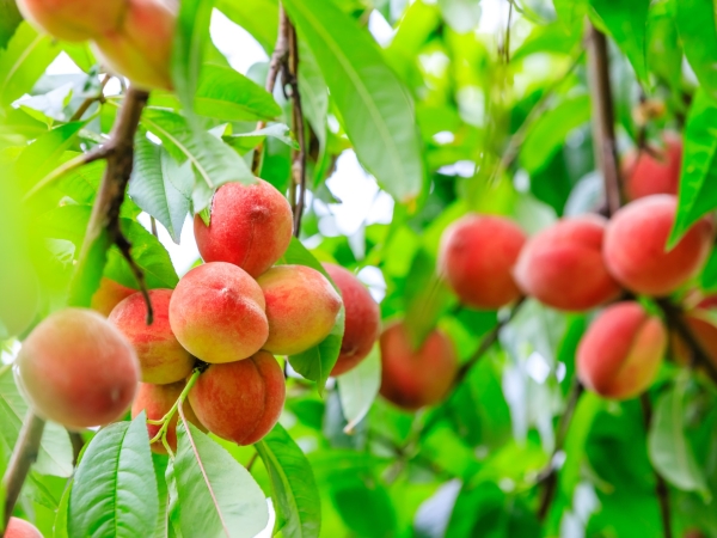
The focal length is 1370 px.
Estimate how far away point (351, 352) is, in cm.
85.6
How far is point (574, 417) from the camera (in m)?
1.197
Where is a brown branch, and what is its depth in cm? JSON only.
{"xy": [602, 117], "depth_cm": 117.8}
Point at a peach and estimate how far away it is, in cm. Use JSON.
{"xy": [78, 370], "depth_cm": 67.4}
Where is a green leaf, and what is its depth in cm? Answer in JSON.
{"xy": [674, 444], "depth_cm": 116.7}
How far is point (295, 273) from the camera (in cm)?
75.7
